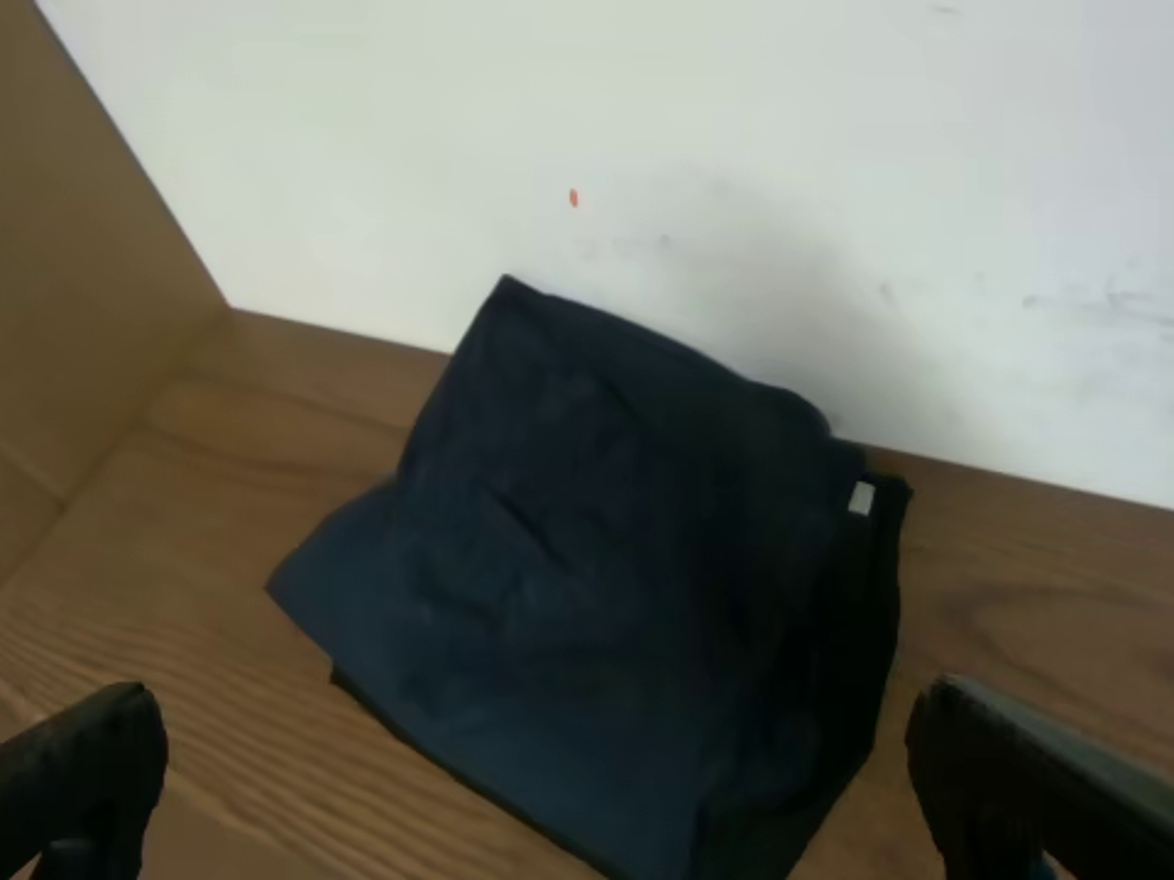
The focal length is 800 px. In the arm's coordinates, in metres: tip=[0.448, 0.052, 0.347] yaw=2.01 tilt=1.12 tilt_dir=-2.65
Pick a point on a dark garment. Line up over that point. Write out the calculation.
Dark garment: at (595, 600)
Where the gripper would land: below the picture
Gap right in the picture ≈ -0.002 m
Gap up in the picture ≈ 0.158 m
Picture right, in the arm's axes = (cos(yaw), sin(yaw)) = (cos(2.01), sin(2.01)) = (-0.425, 0.905)
Picture up, in the arm's axes = (-sin(yaw), cos(yaw)) = (-0.905, -0.425)
Move = gap right × picture right + gap up × picture up = -0.002 × (-0.425, 0.905) + 0.158 × (-0.905, -0.425) = (-0.142, -0.069) m
Target = tip + move = (0.448, 0.052) + (-0.142, -0.069) = (0.306, -0.017) m
Distance to move = √((-0.142)² + (-0.069)²) = 0.158 m
Lined up before moving (within 0.02 m)? 0.158 ≥ 0.02, so no
